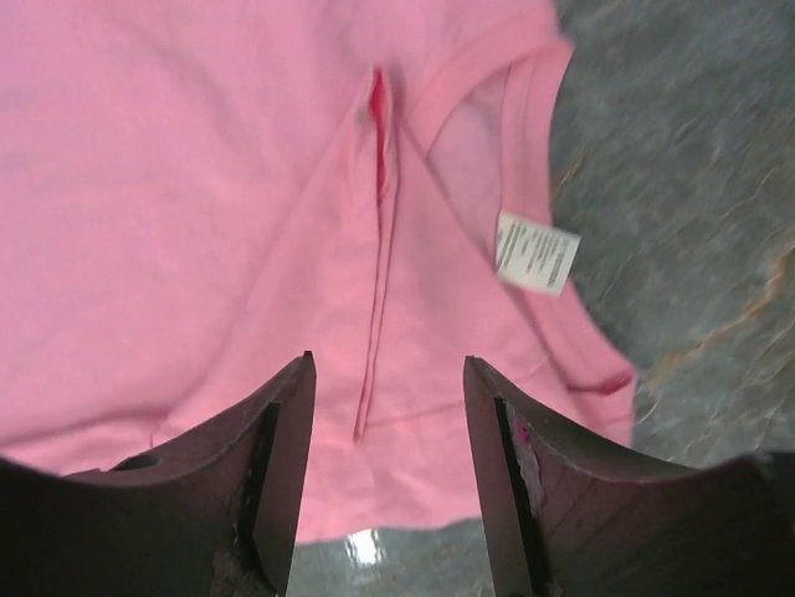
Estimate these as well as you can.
Should the operator aim the camera further right or left to frame the bright pink cotton t-shirt at pixel (246, 185) in the middle?
left
Would a small pan to the left move the small white neck label at pixel (534, 251) closer to the edge of the picture?
yes
